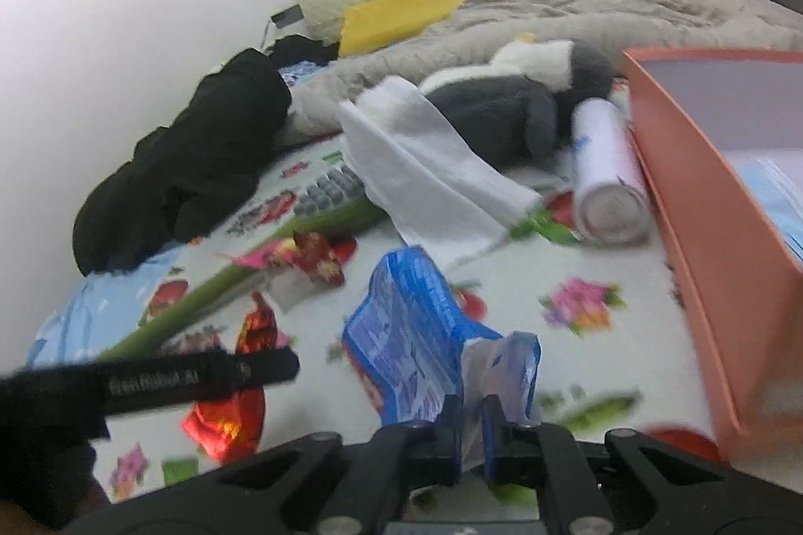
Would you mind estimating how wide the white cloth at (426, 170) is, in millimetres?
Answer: 97 mm
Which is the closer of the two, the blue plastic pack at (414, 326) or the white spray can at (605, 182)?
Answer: the blue plastic pack
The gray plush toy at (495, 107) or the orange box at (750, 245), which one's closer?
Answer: the orange box
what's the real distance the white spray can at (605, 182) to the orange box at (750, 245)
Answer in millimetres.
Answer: 171 mm
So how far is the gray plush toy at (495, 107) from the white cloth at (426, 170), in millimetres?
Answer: 99 mm
